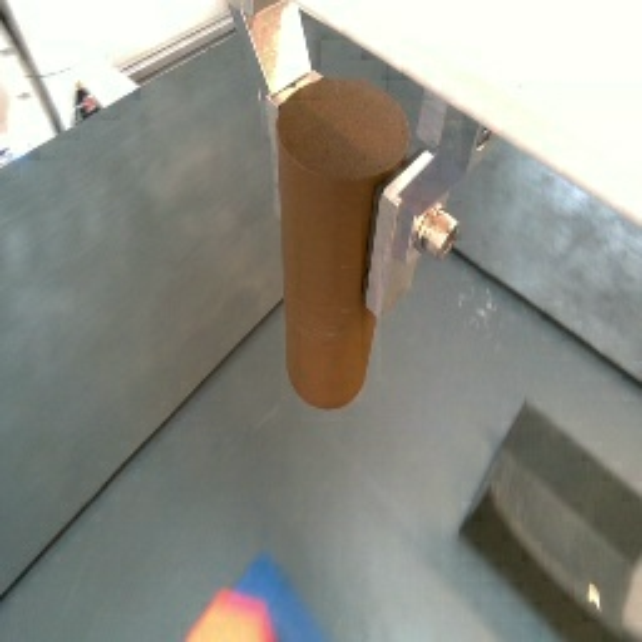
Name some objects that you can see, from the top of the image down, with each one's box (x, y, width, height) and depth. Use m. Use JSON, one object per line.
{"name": "gray metal block", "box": [0, 38, 281, 556], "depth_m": 0.360}
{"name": "gray metal block", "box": [464, 406, 178, 236], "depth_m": 0.339}
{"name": "blue object", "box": [236, 554, 90, 88], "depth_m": 0.261}

